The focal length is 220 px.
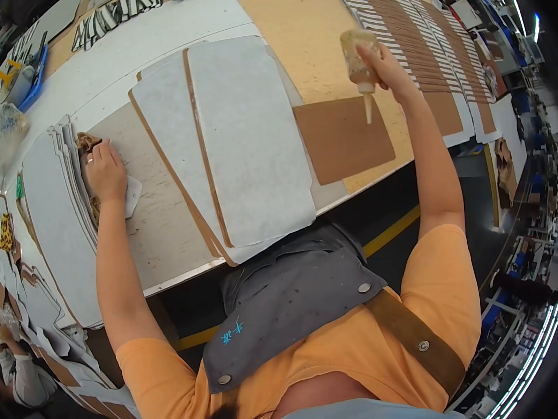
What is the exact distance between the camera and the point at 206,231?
1.201 feet

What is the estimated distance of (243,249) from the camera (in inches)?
14.81

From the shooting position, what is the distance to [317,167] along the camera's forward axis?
1.308 ft

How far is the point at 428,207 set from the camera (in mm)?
288

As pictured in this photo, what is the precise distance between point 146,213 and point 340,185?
0.38 metres

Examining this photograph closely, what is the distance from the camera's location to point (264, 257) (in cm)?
44.2

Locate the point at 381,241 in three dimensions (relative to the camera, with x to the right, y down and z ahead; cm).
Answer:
(63.8, 19.8, 121.4)

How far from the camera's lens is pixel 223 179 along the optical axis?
1.206 feet

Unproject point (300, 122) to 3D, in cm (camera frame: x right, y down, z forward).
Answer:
(4.2, -16.6, 38.6)

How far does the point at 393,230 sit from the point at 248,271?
1.10 metres

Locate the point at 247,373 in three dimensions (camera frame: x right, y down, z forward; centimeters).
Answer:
(-2.9, 17.1, 17.5)

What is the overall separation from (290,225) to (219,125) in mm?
224

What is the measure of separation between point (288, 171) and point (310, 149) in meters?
0.06

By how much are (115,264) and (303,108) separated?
0.42 m

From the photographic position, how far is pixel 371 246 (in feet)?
4.01

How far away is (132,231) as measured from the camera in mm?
340

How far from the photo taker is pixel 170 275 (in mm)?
357
